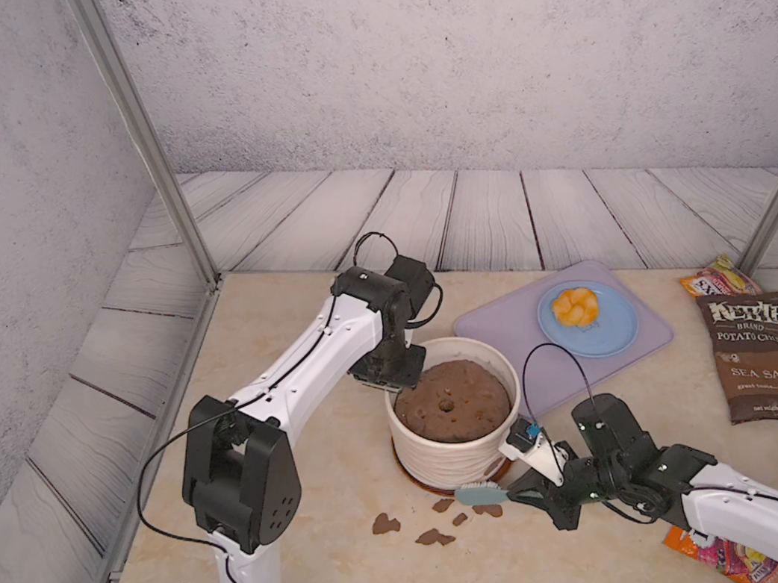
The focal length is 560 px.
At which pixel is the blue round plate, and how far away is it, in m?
(614, 330), 1.126 m
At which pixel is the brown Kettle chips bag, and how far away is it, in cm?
(751, 334), 107.3 cm
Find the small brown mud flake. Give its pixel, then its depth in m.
(431, 535), 0.873 m
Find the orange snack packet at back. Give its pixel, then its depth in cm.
(720, 277), 118.0 cm
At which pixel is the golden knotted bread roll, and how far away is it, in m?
(576, 307), 1.123 m
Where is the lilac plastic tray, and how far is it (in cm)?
(649, 332), 111.9 cm
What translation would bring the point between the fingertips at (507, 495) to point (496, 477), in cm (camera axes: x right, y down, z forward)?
-0.7, 0.5, 10.4
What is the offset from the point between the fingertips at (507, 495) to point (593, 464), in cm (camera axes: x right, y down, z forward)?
10.0, -6.5, -8.3
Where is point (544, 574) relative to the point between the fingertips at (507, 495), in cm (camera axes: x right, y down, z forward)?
5.9, 12.9, 3.8
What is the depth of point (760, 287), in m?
1.199
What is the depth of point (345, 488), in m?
0.920
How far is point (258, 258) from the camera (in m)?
1.247
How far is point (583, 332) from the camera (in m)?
1.123
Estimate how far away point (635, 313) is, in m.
1.121
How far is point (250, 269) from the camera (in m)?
1.266
